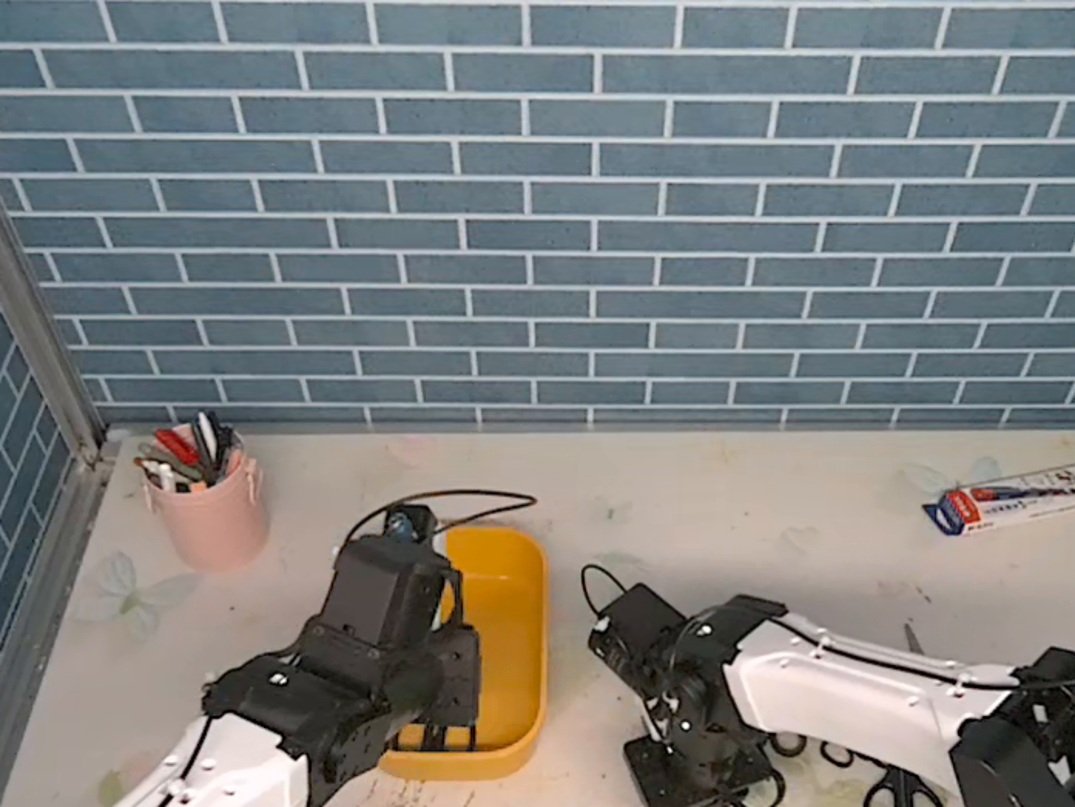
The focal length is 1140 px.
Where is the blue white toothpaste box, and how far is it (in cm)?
(1038, 492), 116.8 cm
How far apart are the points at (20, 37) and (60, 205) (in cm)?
16.1
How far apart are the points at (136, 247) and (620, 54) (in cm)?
49.9
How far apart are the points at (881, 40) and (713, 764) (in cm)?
60.3
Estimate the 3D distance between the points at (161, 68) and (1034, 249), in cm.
80.9
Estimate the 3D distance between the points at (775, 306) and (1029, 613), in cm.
39.1
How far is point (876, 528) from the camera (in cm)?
115.6
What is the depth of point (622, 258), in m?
1.10
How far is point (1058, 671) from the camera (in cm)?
57.1
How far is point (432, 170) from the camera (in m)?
1.03
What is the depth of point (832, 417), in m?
1.27
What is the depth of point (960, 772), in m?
0.55
